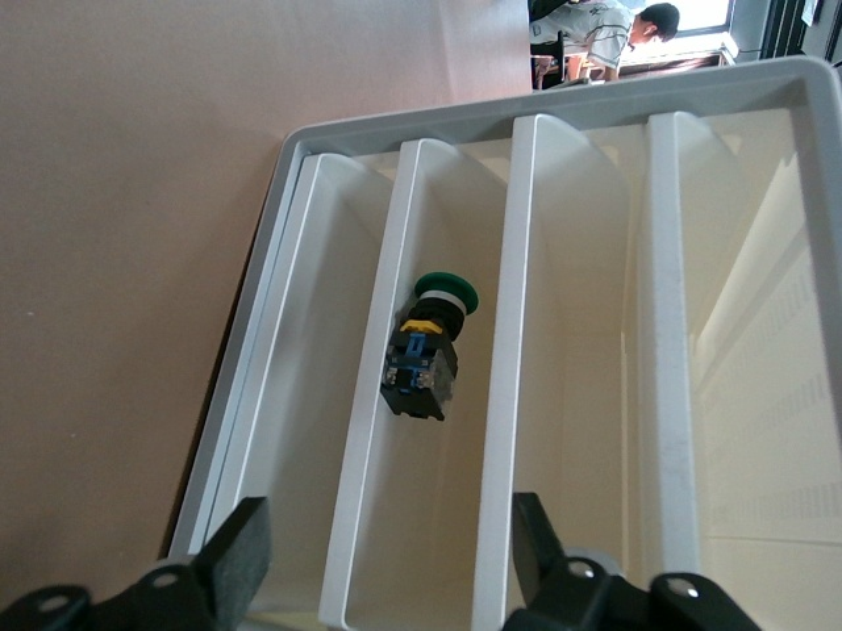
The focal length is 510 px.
Operator: Is the green-capped button at (424, 345) within 0.25 meters of the gripper fingertips along a straight line? Reply YES or NO.
Robot: YES
Operator: If the gripper wants to steer clear of the lowermost drawer at (316, 395), which way should it move laterally?
Robot: right
